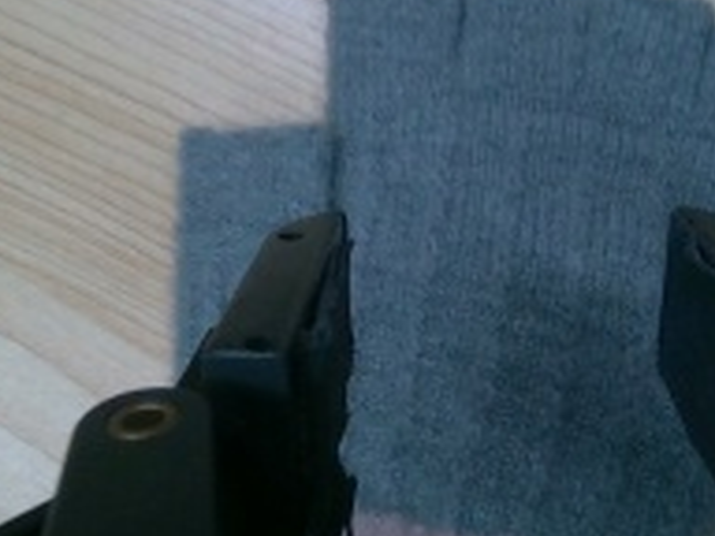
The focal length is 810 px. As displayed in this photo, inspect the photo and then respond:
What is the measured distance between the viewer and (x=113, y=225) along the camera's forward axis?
0.162 metres

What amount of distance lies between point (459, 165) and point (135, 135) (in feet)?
0.213

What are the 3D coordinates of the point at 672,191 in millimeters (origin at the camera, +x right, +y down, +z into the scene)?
(58, -14, 142)

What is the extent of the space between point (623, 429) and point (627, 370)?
0.010 metres

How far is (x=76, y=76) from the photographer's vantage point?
16.9cm

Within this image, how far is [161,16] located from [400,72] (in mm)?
52

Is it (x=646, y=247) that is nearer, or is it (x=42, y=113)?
(x=646, y=247)

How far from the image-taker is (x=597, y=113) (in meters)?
0.146

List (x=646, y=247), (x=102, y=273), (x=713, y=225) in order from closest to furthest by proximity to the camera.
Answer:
1. (x=713, y=225)
2. (x=646, y=247)
3. (x=102, y=273)

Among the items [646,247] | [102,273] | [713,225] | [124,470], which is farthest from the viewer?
[102,273]

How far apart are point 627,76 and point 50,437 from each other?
0.127 m

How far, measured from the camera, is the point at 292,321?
0.075m

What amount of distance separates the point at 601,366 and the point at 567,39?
6.2 cm

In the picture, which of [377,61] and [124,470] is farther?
[377,61]

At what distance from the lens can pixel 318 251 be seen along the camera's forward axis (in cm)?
9.1

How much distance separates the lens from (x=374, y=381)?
146mm

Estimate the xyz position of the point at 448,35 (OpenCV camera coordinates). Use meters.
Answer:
(0.018, -0.045, 0.154)

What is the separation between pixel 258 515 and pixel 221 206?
92 millimetres

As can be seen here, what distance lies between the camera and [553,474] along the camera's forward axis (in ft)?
0.451

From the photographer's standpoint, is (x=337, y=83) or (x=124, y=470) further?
(x=337, y=83)

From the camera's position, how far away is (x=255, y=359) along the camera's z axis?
0.070 m

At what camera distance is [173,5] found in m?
0.168

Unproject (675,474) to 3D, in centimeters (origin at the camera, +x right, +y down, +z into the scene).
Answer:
(5.4, 3.5, 13.4)
